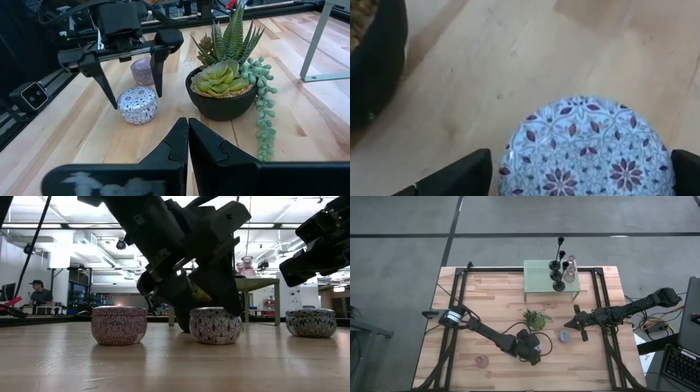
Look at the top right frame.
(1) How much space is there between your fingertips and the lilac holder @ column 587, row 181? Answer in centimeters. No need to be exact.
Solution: 1 cm
